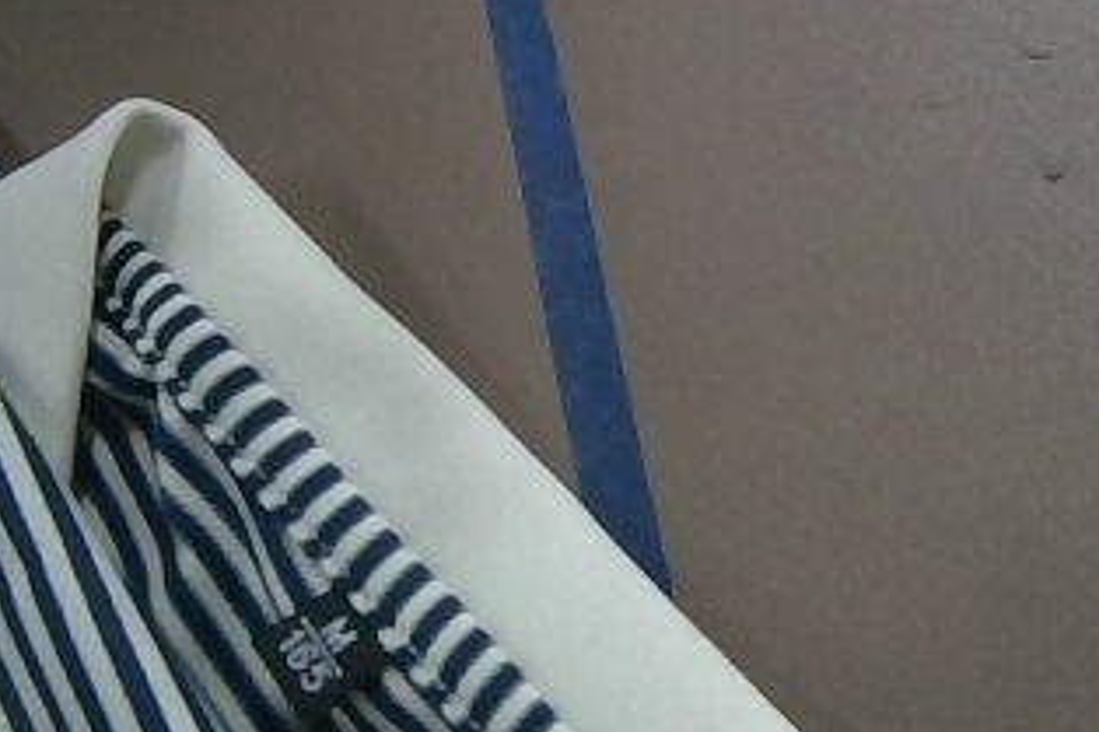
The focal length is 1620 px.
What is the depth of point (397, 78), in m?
0.270
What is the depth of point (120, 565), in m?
0.236
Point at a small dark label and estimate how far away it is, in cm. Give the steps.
Position in the image: (323, 653)
Endpoints: (278, 682), (371, 626)
Span in pixels = √((371 - 278)² + (682 - 626)²) = 109 px
Actual span ≈ 1.4 cm
Depth = focal length × actual span / span in pixels = 1620 × 1.4 / 109 = 20.8 cm
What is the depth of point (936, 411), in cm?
22.7
